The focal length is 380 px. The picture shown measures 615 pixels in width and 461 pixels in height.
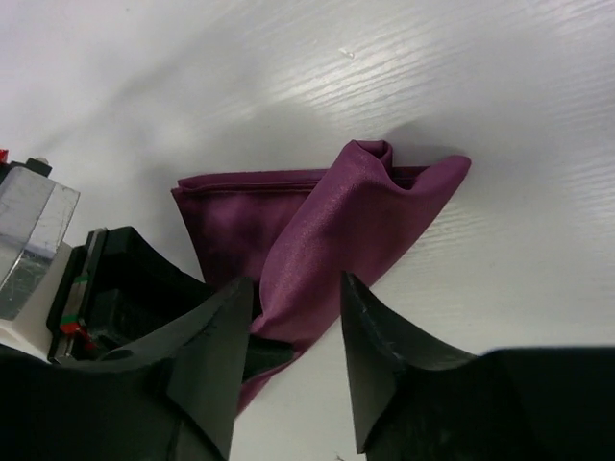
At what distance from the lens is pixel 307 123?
0.201 meters

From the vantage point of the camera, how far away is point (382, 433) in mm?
65

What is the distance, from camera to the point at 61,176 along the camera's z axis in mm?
309

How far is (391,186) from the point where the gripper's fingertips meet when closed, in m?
0.055

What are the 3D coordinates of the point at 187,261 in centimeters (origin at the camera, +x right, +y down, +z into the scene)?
(-9.1, 2.1, 28.5)

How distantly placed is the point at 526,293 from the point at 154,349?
0.179 metres

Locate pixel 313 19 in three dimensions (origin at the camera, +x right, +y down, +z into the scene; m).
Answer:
(0.002, -0.101, 0.179)

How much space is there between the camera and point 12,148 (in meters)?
0.321

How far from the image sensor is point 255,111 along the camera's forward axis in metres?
0.211

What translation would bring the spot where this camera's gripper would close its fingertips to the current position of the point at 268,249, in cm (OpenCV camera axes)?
(-2.1, -0.9, 9.7)

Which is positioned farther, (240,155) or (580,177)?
(240,155)

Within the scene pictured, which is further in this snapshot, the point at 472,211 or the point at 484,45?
the point at 472,211

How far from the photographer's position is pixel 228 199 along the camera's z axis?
0.244 m

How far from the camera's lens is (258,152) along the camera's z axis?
0.221 meters

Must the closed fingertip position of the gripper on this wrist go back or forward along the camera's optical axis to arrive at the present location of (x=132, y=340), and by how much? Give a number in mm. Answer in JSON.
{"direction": "forward", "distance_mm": 22}

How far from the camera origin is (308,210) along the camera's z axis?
17.5cm

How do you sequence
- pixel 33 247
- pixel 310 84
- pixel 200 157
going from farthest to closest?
pixel 200 157 > pixel 310 84 > pixel 33 247

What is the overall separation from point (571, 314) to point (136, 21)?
28.4 cm

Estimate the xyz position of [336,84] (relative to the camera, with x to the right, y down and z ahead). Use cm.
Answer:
(1.3, -7.3, 18.6)

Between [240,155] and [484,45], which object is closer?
[484,45]

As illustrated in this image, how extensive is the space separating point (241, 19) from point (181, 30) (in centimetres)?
4.1

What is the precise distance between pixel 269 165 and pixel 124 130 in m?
0.114

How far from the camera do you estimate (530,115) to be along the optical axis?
158 mm

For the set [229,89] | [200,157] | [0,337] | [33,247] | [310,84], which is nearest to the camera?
[33,247]

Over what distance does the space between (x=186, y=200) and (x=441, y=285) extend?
6.77 inches

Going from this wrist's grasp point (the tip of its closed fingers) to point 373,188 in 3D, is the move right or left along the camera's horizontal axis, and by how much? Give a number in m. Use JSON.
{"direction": "right", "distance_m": 0.031}

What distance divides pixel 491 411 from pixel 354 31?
0.178 m
